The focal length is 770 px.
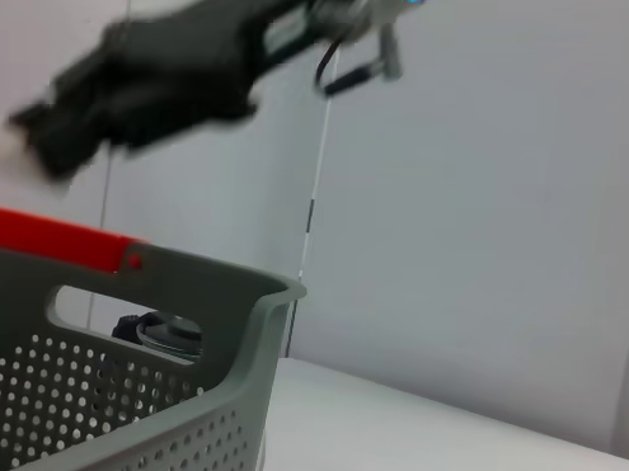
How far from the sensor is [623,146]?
0.852 meters

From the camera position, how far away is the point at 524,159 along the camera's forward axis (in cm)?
88.8

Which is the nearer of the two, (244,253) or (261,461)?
(261,461)

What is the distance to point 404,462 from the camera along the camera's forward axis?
0.691m

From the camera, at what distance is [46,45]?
53.8cm

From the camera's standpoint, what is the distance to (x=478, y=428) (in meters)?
0.829

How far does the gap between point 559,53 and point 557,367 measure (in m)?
0.348

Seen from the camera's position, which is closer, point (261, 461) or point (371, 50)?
point (261, 461)

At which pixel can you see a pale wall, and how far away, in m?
(522, 184), 0.889 m

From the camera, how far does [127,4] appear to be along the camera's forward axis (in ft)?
1.981

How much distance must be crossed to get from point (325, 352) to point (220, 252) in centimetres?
25.1

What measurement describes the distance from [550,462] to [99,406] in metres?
0.488

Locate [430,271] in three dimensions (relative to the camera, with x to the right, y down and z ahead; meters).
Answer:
(0.138, 0.043, 0.930)

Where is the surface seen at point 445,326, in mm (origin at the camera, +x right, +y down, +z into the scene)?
(155, 109, 927)

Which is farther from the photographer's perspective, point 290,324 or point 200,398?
point 290,324

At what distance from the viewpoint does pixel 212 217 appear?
77.6 centimetres

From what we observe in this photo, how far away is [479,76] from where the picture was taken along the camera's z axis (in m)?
0.901

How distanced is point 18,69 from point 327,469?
391mm
